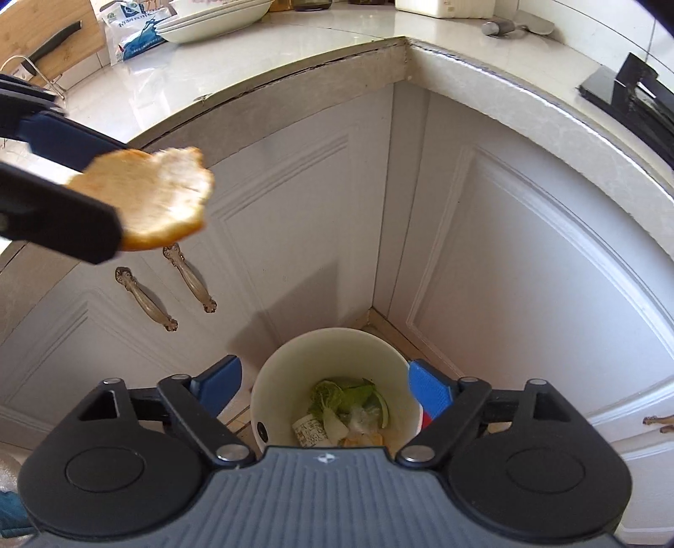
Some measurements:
[request] How much distance separates the camera from the white trash bin at pixel (287, 371)? Tell me briefly.
[reply] Around 50.7 cm.
[request] Estimate the camera's range to the spot at (362, 195). Tell me briefly.
[reply] Roughly 49.1 cm from the viewpoint.
[request] Roughly how far is the cabbage leaf at pixel (337, 396) from the white trash bin at pixel (287, 371) in the actual scene? Tell me briefly.
[reply] About 16.3 cm.
[request] Please give distance of the spot at (362, 195) from the spot at (138, 342). Tell me briefly.
[reply] About 39.8 cm, straight-line.
[request] How much distance separates the camera from the cabbage leaf at pixel (337, 396)? Tell me briefly.
[reply] Estimated at 61.7 cm.
[request] So how much further back is the spot at (402, 180) than the spot at (203, 234), then? Tell me briefly.
[reply] Roughly 16.4 cm farther from the camera.
